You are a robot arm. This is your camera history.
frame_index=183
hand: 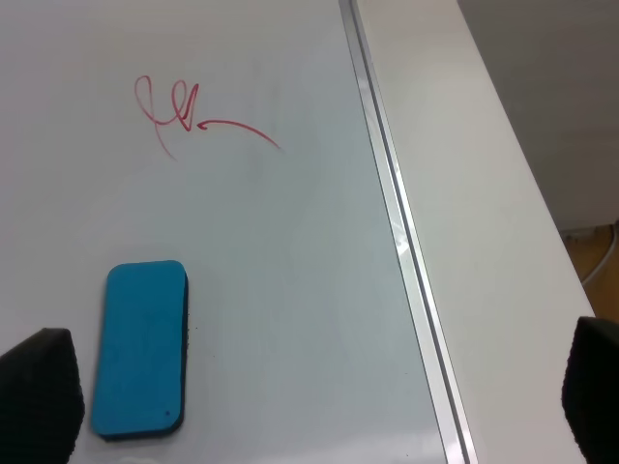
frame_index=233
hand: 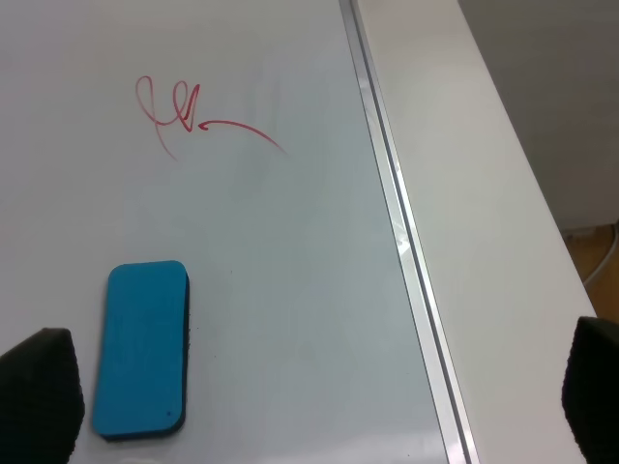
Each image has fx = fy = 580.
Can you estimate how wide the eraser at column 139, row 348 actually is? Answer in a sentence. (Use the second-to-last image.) The width across the eraser at column 139, row 348 works out to 5.6cm.
